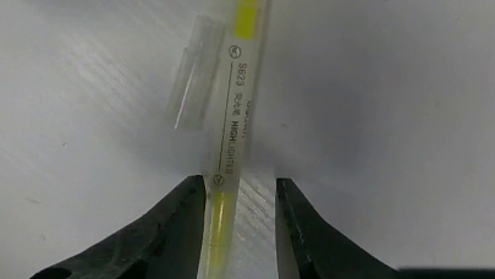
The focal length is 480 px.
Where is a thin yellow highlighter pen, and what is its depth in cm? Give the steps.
Position in the image: (238, 60)
Edge pixels: (216, 75), (255, 81)
Apparent size = sqrt((255 - 216)**2 + (81 - 75)**2) = 39 px
True size ~ 1.1 cm
Distance = focal length * true size / apparent size = 480 * 1.1 / 39 = 13.5 cm
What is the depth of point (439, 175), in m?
0.154
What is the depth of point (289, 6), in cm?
13.4
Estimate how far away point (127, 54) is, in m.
0.139
